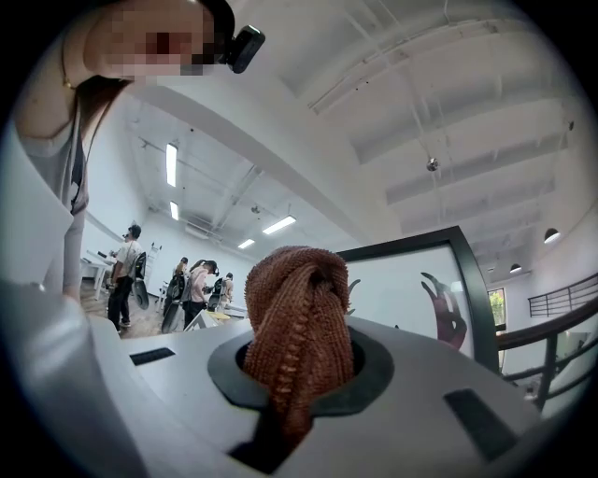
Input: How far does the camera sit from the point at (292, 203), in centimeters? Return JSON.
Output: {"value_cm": 394.7}
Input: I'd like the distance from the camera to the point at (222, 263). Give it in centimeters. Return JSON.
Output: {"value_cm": 615.0}
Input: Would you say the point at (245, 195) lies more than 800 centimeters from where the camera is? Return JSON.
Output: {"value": false}
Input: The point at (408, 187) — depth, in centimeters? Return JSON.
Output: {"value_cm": 279.1}
